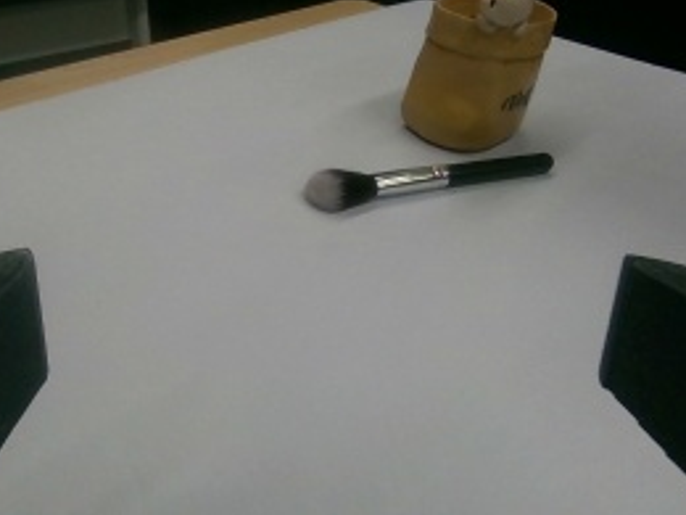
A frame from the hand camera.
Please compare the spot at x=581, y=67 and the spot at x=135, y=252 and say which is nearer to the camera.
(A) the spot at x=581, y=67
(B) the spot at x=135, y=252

B

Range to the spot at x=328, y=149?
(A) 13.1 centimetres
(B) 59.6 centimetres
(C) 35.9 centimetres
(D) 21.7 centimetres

C

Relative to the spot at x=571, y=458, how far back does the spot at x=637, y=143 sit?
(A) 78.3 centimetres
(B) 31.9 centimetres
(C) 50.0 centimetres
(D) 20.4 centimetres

D

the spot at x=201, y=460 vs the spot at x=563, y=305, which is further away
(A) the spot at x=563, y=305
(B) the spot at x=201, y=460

A

